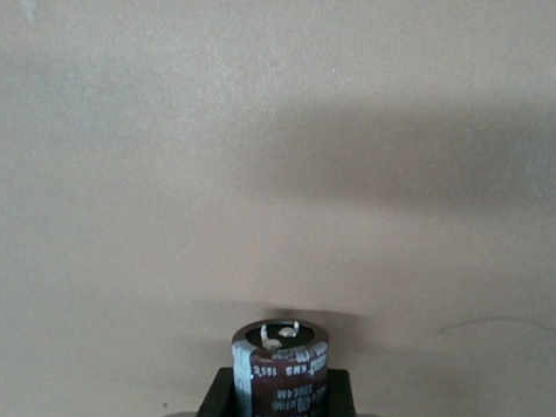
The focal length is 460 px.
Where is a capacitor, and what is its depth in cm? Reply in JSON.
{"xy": [279, 404], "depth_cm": 13.2}
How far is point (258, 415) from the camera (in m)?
0.13
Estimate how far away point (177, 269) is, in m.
0.17
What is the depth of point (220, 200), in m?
0.16
